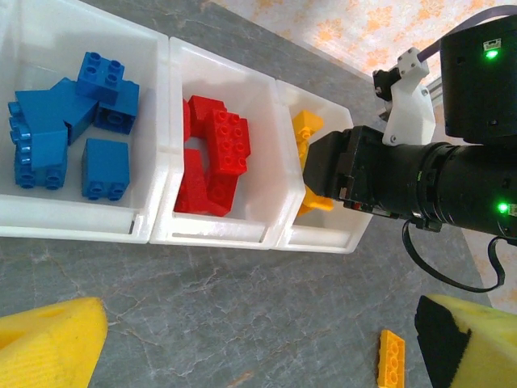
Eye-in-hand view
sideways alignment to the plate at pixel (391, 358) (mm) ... 155 to the right
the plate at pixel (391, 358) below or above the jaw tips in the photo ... below
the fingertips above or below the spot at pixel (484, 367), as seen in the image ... above
